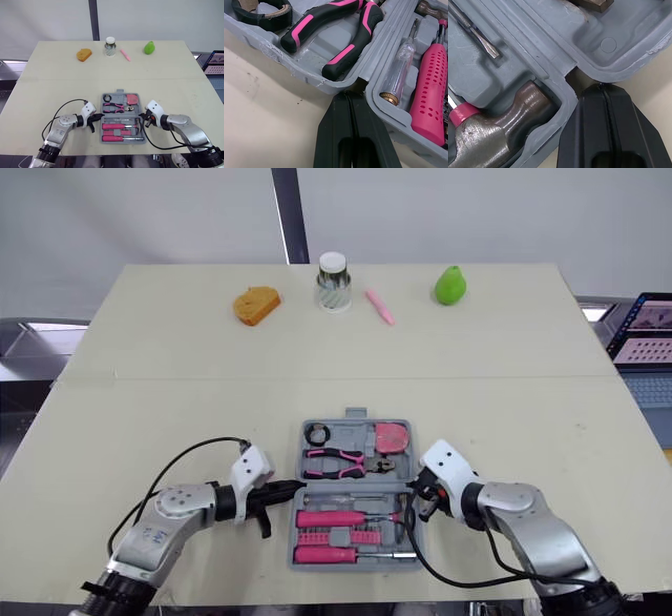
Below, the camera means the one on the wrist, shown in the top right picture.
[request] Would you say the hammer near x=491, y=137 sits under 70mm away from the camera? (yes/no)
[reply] No
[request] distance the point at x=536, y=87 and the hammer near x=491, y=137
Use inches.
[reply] Around 1.1in.
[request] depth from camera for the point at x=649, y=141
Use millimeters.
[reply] Estimated at 62mm.
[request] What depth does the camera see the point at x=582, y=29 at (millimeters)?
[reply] About 97mm from the camera.
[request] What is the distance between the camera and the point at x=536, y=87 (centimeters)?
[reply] Approximately 9.4cm.
